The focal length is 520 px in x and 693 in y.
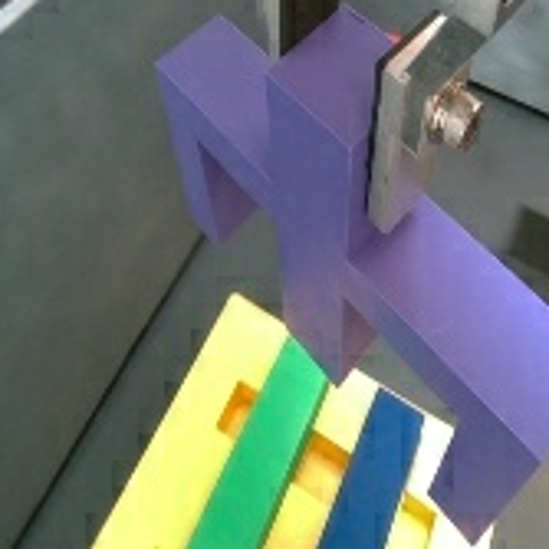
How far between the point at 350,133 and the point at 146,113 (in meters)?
0.386

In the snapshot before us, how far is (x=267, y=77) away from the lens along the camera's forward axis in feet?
0.461

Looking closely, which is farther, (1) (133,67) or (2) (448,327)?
(1) (133,67)

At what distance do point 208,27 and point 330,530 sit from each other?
9.02 inches

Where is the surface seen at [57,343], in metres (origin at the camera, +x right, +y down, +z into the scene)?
(-0.171, 0.041, 0.421)

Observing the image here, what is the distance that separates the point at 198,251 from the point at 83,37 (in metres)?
0.175

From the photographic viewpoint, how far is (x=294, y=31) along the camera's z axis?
14.5 cm

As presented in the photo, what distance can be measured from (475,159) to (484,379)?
46.1cm

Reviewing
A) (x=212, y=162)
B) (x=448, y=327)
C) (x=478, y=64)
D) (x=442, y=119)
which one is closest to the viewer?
(x=442, y=119)

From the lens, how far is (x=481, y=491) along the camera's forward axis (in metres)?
0.162

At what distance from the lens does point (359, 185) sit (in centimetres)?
13.9

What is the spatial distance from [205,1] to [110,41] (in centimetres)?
11.5

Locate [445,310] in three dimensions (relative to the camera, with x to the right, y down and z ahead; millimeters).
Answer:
(50, 8, 147)

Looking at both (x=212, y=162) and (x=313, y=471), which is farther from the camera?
(x=313, y=471)

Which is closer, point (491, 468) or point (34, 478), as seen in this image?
point (491, 468)

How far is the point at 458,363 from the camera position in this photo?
140 mm

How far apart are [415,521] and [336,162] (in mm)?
286

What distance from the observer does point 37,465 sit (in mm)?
408

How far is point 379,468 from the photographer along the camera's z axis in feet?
1.081

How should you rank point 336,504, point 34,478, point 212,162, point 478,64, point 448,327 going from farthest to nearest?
point 478,64
point 34,478
point 336,504
point 212,162
point 448,327

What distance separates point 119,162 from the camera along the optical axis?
462 millimetres

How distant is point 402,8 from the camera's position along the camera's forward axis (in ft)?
2.044

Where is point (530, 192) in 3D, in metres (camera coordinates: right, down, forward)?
(0.274, -0.066, 0.527)
